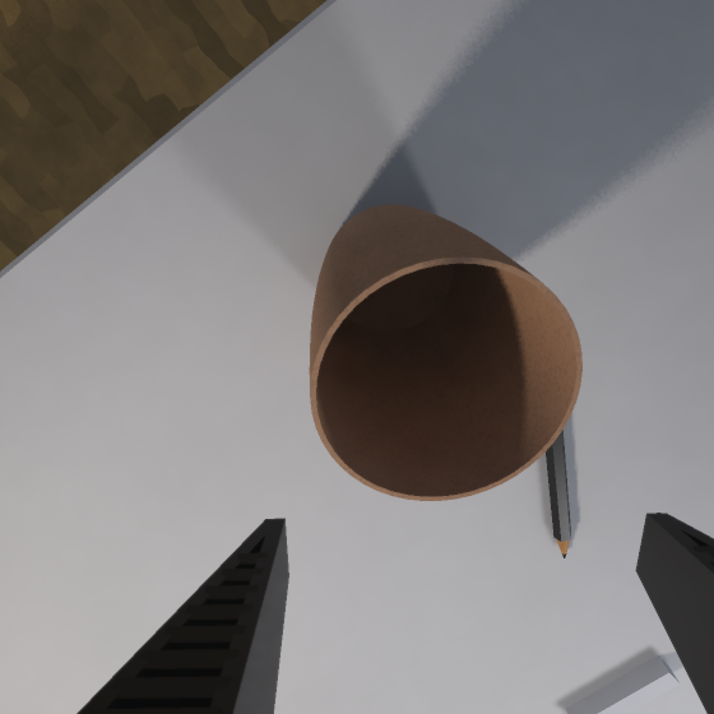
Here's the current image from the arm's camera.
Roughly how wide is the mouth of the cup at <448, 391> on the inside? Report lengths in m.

Approx. 0.07 m

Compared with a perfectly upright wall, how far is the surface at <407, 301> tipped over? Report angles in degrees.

Approx. 90 deg

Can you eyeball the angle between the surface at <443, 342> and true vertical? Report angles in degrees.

Approx. 7 deg

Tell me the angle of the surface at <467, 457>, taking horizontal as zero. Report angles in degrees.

Approx. 89 deg

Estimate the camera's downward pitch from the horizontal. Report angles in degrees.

Approx. 64 deg

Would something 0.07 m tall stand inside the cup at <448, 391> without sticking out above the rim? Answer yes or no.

Yes

